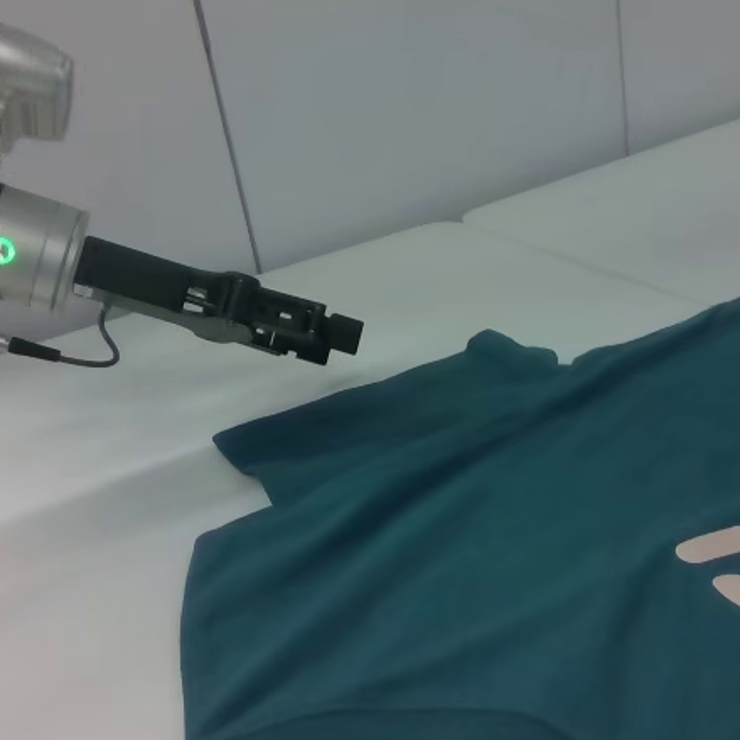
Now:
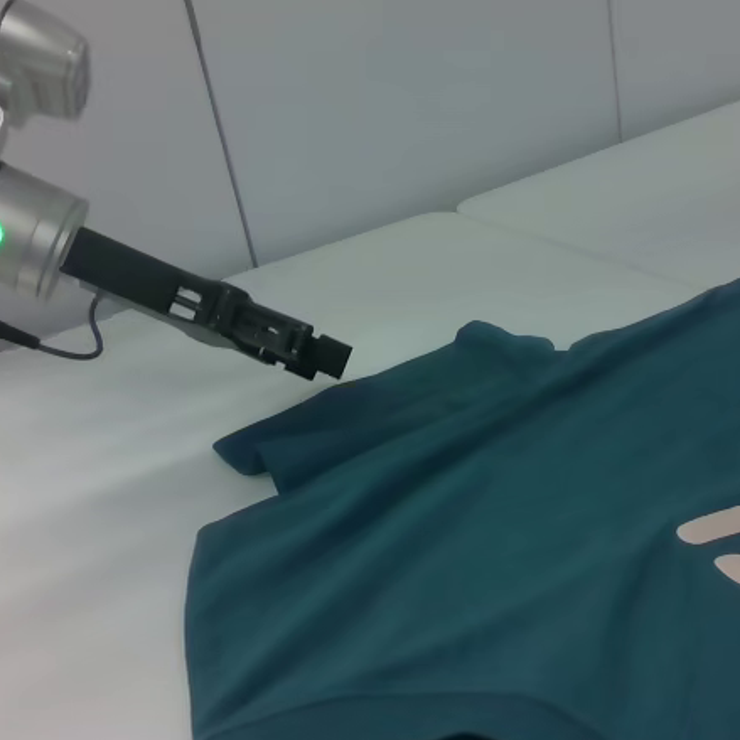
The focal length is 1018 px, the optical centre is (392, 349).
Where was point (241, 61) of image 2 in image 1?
[251, 67]
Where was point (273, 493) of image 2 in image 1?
[268, 503]
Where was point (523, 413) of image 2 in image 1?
[524, 427]
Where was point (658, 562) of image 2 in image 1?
[656, 581]
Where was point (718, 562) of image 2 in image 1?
[716, 582]
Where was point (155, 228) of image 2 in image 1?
[162, 231]
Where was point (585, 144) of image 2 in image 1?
[593, 155]
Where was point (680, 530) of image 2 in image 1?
[678, 549]
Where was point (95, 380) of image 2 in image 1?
[102, 379]
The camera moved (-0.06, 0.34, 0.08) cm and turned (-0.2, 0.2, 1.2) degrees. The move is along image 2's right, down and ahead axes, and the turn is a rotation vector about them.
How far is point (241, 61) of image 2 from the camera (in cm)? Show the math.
Match in image 1: (251, 67)
Lens distortion: small
Corrected for the turn = (251, 67) rotated by (0.2, -0.2, -1.2) degrees = (241, 66)
Shift in y = 66 − 61 = 5 px, too small to triangulate
Depth ≈ 84.5 cm
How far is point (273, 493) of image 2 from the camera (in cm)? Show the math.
Match in image 1: (268, 503)
Lens distortion: small
Corrected for the turn = (268, 503) rotated by (0.2, -0.2, -1.2) degrees = (268, 502)
Shift in y = 502 − 493 = 9 px, too small to triangulate
Depth ≈ 51.7 cm
